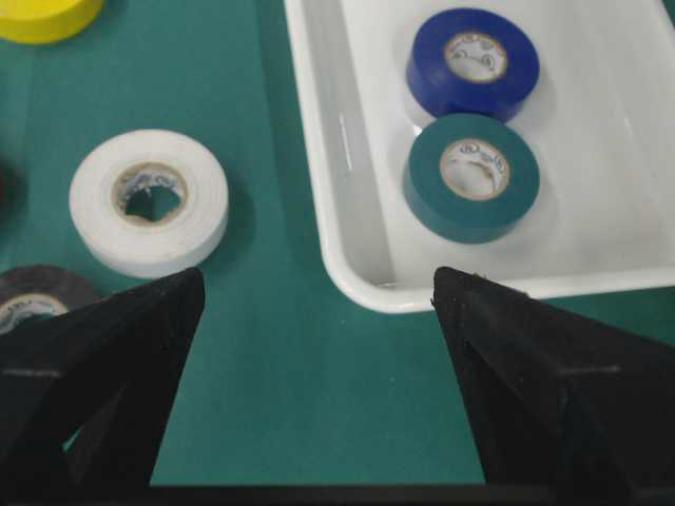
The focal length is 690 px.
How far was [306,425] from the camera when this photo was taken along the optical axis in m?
0.317

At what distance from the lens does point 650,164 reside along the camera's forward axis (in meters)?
0.398

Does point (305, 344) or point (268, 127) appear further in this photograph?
point (268, 127)

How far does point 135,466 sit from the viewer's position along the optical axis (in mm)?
118

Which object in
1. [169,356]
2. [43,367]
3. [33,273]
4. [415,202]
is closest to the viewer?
[43,367]

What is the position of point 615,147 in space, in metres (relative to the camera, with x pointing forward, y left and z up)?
(0.405, -0.167, 0.069)

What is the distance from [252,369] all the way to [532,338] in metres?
0.237

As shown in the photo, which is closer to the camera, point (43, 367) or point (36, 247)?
point (43, 367)

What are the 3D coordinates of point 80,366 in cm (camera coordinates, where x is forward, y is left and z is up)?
(9.5, 3.5, -1.4)

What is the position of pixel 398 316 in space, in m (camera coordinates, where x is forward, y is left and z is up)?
(0.345, -0.033, -0.027)

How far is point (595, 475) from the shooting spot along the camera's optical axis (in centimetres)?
8.1

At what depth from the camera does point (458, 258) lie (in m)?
0.362

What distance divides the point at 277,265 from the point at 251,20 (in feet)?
0.542

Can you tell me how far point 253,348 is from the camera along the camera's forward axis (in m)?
0.330

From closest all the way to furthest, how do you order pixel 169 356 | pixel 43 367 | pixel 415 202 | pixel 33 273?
1. pixel 43 367
2. pixel 169 356
3. pixel 33 273
4. pixel 415 202

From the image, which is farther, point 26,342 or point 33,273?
point 33,273

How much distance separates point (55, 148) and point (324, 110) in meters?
0.145

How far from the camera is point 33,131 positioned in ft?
1.206

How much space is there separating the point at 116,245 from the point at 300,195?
10.1cm

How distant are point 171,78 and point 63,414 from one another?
0.333 metres

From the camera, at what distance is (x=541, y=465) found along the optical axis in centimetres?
11.4

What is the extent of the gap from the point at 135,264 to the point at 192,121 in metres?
0.102

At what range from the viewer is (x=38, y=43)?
39.1 centimetres
